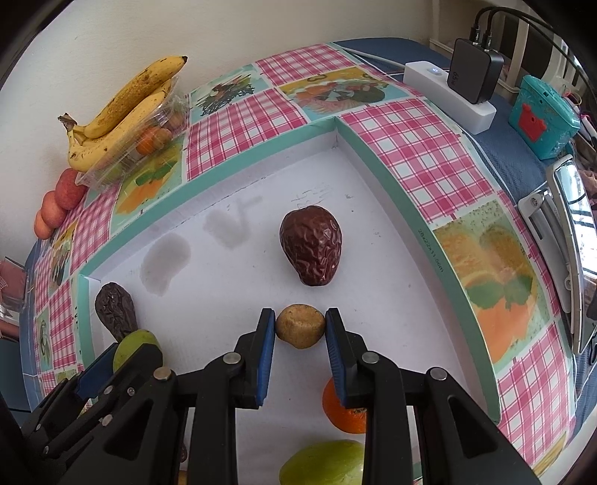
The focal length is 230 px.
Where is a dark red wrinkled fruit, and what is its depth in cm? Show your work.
Pixel: (309, 231)
Opposite edges: (301, 209), (326, 284)
Apparent size = √((326 − 301)² + (284 − 209)²) = 79 px
Actual size ≈ 4.3 cm
Depth = focal length × actual size / apparent size = 230 × 4.3 / 79 = 12.5 cm
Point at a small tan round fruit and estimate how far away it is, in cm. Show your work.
Pixel: (299, 324)
Opposite edges: (279, 313), (321, 337)
Apparent size = √((321 − 279)² + (337 − 313)²) = 48 px
Actual size ≈ 2.5 cm
Depth = focal length × actual size / apparent size = 230 × 2.5 / 48 = 12.0 cm
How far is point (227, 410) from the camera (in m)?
0.05
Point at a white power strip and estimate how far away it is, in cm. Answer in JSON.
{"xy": [430, 80], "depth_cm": 16.0}
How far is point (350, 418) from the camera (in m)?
0.08
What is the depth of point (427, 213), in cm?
14.1
